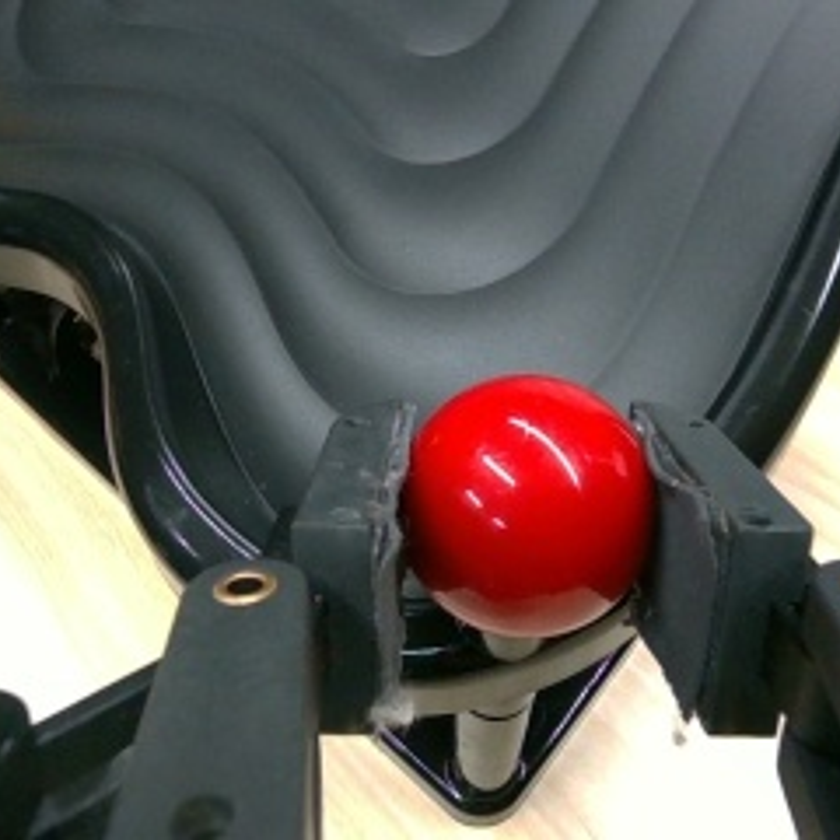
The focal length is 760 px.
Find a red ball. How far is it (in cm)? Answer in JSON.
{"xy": [526, 481], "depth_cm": 8.7}
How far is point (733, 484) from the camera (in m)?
0.082
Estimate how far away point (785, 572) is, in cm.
7.4
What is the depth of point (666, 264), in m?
0.166
